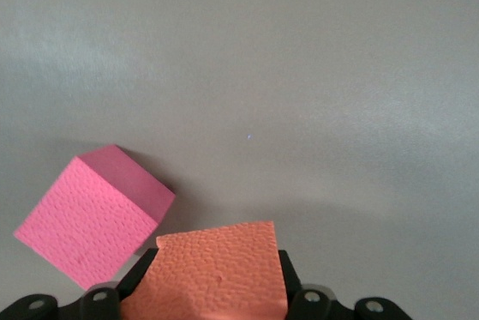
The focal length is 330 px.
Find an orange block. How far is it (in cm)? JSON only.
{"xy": [212, 272], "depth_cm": 12.0}
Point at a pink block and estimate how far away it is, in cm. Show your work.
Position in the image: (96, 220)
Edges: (56, 267), (137, 164)
Apparent span = sqrt((137 - 56)**2 + (267 - 164)**2) = 131 px
Real span ~ 8.1 cm
Depth = focal length * real span / apparent span = 330 * 8.1 / 131 = 20.4 cm
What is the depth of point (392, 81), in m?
0.238
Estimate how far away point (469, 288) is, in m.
0.260
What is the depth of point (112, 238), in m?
0.189
